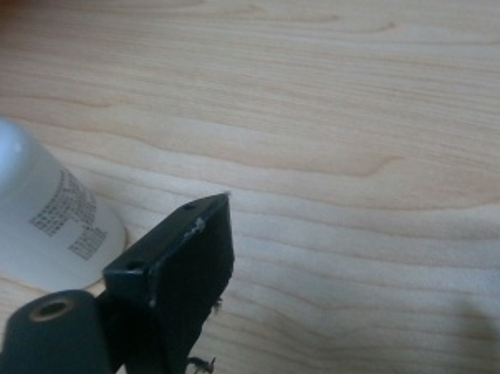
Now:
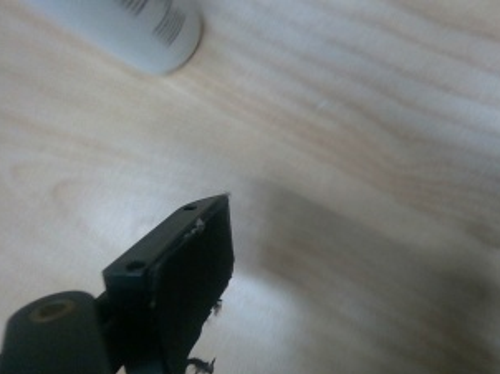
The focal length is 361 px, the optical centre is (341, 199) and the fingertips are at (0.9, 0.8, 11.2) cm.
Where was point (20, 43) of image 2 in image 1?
out of view
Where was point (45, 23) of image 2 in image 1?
out of view
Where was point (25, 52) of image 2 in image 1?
out of view
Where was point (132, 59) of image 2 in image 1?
[47, 276]
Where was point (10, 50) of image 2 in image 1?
out of view
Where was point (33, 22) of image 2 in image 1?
out of view
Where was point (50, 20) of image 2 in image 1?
out of view
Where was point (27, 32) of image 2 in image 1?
out of view
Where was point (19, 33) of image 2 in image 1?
out of view
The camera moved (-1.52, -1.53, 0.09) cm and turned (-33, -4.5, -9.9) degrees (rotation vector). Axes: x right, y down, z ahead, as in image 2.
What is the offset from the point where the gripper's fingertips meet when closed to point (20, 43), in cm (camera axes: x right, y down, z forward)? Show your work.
In image 1: out of view, so can't triangulate
Estimated depth ~ 11.8 cm
Right of the camera = (x - centre x) * depth / focal length = (20 - 341) * 11.8 / 361 = -10.5 cm
Down from the camera = (y - centre y) * depth / focal length = (43 - 199) * 11.8 / 361 = -5.1 cm
Offset = (right, down, depth) - fingertips = (-10.5, -5.1, 11.8) - (0.9, 0.8, 11.2) = (-11.4, -5.9, 0.6) cm
Between the fingers? no
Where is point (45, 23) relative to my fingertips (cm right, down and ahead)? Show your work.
In image 1: out of view, so can't triangulate
Estimated depth ~ 11.8 cm
Right of the camera = (x - centre x) * depth / focal length = (45 - 341) * 11.8 / 361 = -9.7 cm
Down from the camera = (y - centre y) * depth / focal length = (23 - 199) * 11.8 / 361 = -5.8 cm
Offset = (right, down, depth) - fingertips = (-9.7, -5.8, 11.8) - (0.9, 0.8, 11.2) = (-10.6, -6.6, 0.6) cm
Between the fingers? no
